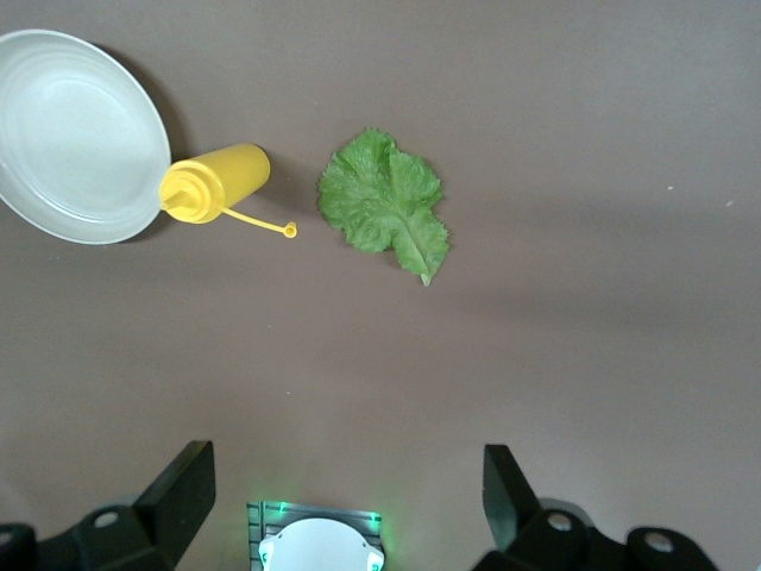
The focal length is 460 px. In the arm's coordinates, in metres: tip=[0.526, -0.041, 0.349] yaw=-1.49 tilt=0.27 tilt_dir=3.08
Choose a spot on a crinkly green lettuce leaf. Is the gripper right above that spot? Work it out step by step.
Crinkly green lettuce leaf: at (383, 202)
Spot straight below the gripper: (381, 223)
Offset right in the picture ≈ 0.002 m
Offset up in the picture ≈ 0.021 m
Picture right, in the arm's axes = (cos(yaw), sin(yaw)) = (cos(-1.49), sin(-1.49)) = (0.081, -0.997)
Picture up, in the arm's axes = (-sin(yaw), cos(yaw)) = (0.997, 0.081)
Move = offset right · picture right + offset up · picture up = 0.002 · (0.081, -0.997) + 0.021 · (0.997, 0.081) = (0.021, 0.000) m
New position = tip + move = (0.526, -0.041) + (0.021, 0.000) = (0.547, -0.041) m
Length of the move = √(0.021² + 0.000²) = 0.021 m
Lined up (within 0.02 m)? 0.021 ≥ 0.02, so no
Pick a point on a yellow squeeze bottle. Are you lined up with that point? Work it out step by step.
Yellow squeeze bottle: at (214, 182)
Spot straight below the gripper: (381, 223)
Offset right in the picture ≈ -0.119 m
Offset up in the picture ≈ 0.063 m
Picture right, in the arm's axes = (cos(yaw), sin(yaw)) = (cos(-1.49), sin(-1.49)) = (0.081, -0.997)
Picture up, in the arm's axes = (-sin(yaw), cos(yaw)) = (0.997, 0.081)
Move = offset right · picture right + offset up · picture up = -0.119 · (0.081, -0.997) + 0.063 · (0.997, 0.081) = (0.053, 0.124) m
New position = tip + move = (0.526, -0.041) + (0.053, 0.124) = (0.579, 0.083) m
Length of the move = √(0.053² + 0.124²) = 0.135 m
Lined up (within 0.02 m)? 0.135 ≥ 0.02, so no
